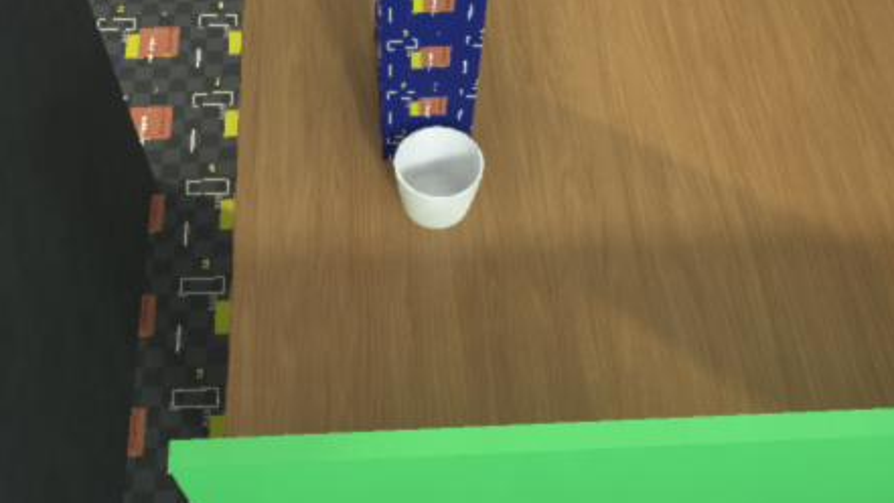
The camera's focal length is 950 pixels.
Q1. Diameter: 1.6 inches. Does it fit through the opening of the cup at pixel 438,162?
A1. yes

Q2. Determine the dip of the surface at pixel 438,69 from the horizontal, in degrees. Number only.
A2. 90

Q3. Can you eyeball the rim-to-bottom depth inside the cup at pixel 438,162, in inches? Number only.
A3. 2.5

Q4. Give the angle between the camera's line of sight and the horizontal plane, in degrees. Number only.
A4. 59

